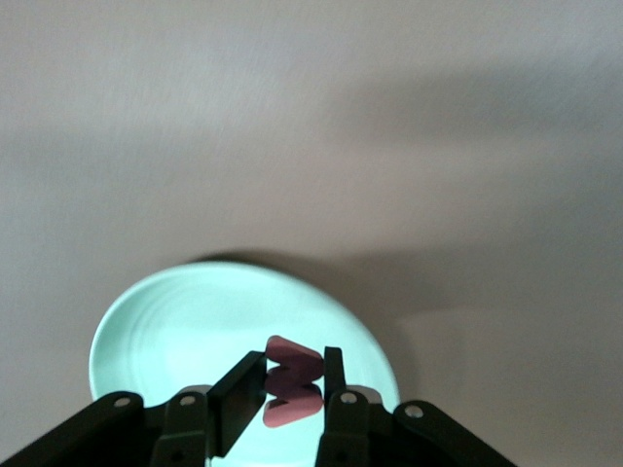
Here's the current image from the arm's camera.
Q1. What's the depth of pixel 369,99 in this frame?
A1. Roughly 193 millimeters.

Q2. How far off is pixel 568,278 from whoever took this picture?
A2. Roughly 211 millimeters.

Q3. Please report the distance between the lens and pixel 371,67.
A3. Roughly 188 millimeters.

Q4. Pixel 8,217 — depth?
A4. Roughly 242 millimeters.

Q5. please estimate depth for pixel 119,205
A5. Roughly 230 millimeters.

